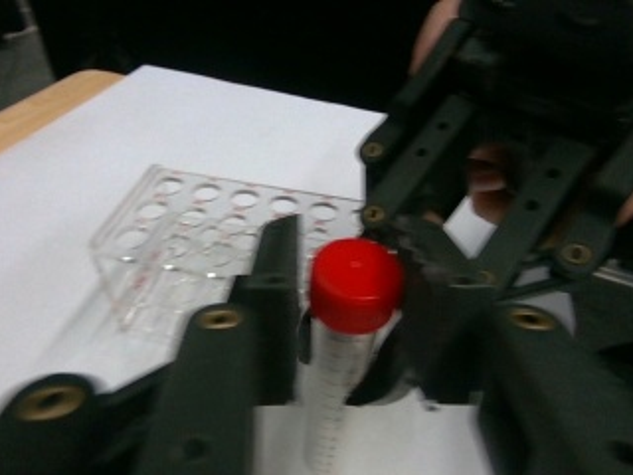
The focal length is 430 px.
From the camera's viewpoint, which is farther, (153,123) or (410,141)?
(153,123)

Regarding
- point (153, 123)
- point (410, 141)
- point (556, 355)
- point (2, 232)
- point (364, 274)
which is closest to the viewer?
point (556, 355)

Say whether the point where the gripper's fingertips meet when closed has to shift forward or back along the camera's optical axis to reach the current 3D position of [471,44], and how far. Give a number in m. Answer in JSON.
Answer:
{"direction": "forward", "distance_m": 0.022}

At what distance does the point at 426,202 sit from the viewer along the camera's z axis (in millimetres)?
145

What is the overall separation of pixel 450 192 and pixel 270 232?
8.3 centimetres

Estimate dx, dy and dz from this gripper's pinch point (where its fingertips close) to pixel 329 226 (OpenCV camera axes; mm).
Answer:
(0, -14, 133)

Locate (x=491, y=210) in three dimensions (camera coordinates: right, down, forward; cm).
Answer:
(7.3, -1.1, 18.1)

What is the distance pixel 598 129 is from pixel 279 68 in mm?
1002

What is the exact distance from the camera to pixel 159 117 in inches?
18.03

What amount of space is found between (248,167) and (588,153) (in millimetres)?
320

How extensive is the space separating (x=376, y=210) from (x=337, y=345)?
0.049m

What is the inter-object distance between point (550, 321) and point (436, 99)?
0.095m

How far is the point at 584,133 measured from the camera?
0.120 m

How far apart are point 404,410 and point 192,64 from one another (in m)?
1.178

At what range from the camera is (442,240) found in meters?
0.089

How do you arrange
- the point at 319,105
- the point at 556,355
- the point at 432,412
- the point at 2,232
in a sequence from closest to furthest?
1. the point at 556,355
2. the point at 432,412
3. the point at 2,232
4. the point at 319,105

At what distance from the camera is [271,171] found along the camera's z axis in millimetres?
398

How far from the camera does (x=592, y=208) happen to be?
109 millimetres

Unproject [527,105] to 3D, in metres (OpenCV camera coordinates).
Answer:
(0.062, -0.039, 0.127)

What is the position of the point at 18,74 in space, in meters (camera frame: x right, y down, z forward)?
(-1.322, -0.725, 1.867)

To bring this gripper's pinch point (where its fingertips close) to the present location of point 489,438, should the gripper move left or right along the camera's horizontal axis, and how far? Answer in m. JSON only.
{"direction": "right", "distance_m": 0.020}

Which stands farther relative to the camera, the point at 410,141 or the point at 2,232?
the point at 2,232

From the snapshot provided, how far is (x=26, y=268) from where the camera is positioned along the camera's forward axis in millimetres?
295

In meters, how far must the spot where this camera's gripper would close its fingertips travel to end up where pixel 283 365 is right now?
0.040

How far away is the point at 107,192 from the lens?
0.360 meters

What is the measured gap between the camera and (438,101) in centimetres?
14.6

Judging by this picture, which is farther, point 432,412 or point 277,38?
point 277,38
